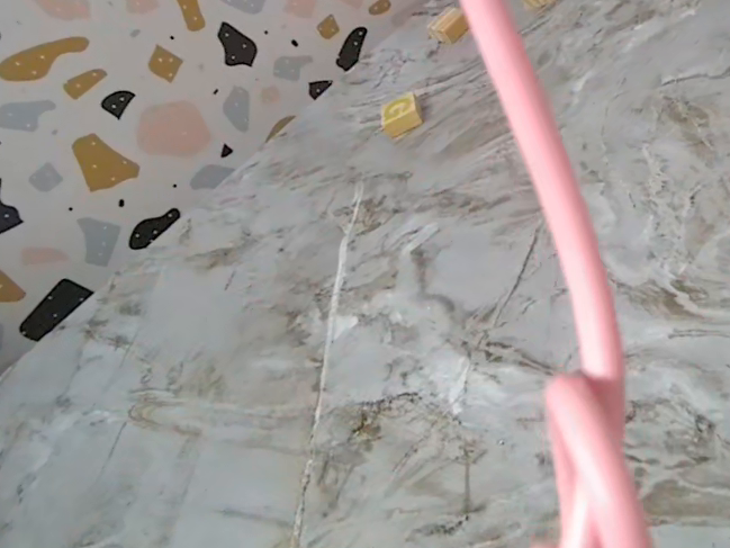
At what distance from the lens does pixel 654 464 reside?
0.337 metres

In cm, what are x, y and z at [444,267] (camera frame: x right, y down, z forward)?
(5.4, -0.4, 49.6)

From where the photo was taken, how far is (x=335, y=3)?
0.791m

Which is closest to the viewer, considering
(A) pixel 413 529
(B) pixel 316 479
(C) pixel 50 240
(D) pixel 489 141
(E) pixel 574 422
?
(E) pixel 574 422

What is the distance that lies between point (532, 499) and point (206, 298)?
0.325 metres

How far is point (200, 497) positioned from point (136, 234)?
35.4 cm

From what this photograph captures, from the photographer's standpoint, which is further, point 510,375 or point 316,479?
point 316,479

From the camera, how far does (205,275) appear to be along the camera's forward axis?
2.087 ft

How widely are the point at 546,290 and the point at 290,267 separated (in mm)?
214

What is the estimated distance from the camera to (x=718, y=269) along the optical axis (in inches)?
14.86

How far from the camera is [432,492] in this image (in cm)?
39.9

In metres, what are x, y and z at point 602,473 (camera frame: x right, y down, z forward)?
(0.027, 0.021, 0.084)

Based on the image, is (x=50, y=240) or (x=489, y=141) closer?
(x=489, y=141)

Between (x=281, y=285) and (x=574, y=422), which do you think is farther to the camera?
(x=281, y=285)

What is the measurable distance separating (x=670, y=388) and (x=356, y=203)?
0.302 meters

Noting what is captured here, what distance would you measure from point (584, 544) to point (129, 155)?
0.720 m

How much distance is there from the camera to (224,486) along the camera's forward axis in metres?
0.483

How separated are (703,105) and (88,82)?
0.519 meters

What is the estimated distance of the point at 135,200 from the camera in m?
0.772

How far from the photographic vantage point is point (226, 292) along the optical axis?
60.6 centimetres

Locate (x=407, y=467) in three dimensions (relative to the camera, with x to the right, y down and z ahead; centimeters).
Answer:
(2.6, 9.4, 41.6)

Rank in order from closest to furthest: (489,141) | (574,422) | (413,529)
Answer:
(574,422)
(413,529)
(489,141)

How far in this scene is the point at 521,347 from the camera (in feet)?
1.385
